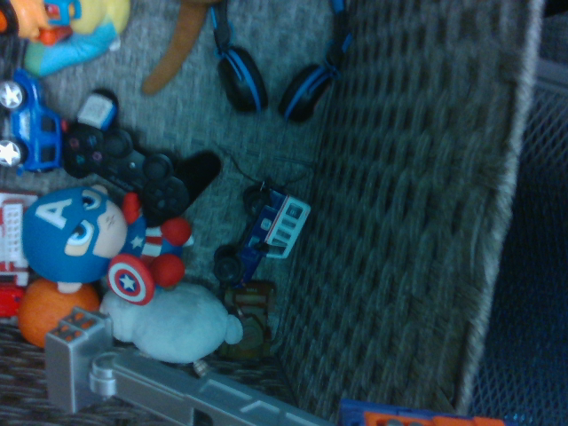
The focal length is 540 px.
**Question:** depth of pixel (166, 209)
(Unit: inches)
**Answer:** 19.7 inches.

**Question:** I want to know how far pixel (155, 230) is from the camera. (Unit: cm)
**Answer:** 50.7 centimeters.

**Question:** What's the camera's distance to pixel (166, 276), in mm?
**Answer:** 488 millimeters.

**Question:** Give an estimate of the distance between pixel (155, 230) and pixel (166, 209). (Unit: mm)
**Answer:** 24 millimeters.

